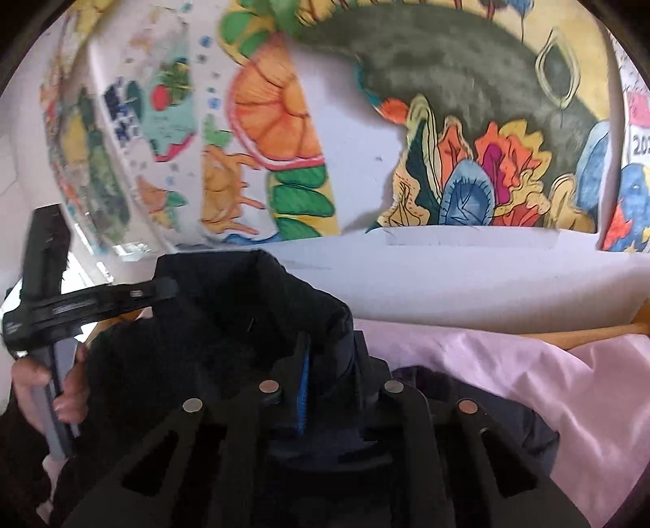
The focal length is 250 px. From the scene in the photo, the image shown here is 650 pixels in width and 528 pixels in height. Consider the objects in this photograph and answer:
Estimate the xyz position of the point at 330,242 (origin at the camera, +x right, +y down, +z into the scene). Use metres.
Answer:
(0.004, -0.030, 0.233)

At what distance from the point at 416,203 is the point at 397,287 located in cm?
9.2

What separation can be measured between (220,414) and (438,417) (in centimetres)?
6.6

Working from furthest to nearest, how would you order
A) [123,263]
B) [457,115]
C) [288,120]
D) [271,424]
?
[123,263] > [288,120] > [457,115] > [271,424]

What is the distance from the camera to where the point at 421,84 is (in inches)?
4.89

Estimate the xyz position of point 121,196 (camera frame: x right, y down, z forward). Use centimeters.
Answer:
(-31.6, -11.9, 27.9)

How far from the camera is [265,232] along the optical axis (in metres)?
0.244

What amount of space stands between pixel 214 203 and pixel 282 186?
0.083 m

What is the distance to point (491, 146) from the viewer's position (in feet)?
0.445

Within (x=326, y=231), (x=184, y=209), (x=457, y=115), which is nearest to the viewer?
(x=457, y=115)

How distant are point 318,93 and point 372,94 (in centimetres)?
3.8

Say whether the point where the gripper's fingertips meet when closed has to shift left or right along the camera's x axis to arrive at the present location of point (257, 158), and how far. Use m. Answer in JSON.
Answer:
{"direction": "left", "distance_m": 0.059}

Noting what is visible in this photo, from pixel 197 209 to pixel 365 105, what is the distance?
0.659 feet

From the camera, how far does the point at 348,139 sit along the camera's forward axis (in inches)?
6.53

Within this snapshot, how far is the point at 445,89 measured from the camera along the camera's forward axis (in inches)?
4.76

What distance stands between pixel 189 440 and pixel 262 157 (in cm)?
20.1

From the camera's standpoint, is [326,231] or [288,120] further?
[326,231]

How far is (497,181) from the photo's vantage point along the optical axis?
0.151 metres

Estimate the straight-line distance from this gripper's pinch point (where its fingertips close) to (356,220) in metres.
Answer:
0.117

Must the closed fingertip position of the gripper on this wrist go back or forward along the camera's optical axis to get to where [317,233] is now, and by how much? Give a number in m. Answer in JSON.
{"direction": "forward", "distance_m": 0.100}

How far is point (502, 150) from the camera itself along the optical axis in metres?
0.134

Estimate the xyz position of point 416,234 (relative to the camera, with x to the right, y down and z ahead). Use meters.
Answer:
(0.077, -0.033, 0.204)

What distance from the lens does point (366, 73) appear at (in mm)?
129

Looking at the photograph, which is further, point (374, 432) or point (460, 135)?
point (460, 135)

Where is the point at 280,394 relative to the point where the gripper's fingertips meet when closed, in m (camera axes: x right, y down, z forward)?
(-0.015, 0.001, -0.058)

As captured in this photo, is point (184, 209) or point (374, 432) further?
point (184, 209)

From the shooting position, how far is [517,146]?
126mm
